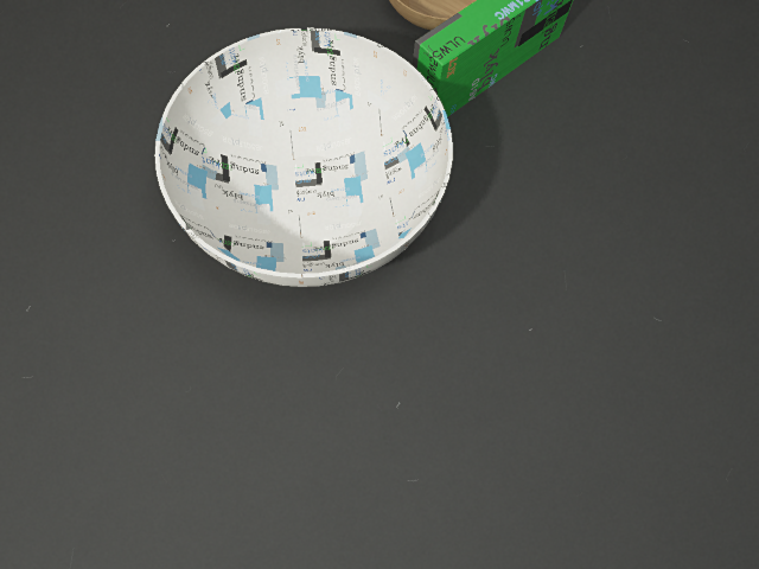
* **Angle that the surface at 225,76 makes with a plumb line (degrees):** 16°
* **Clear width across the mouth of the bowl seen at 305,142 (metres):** 0.163 m
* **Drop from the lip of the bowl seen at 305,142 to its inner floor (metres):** 0.064 m
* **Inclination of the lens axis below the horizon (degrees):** 67°
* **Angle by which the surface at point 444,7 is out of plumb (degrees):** 90°
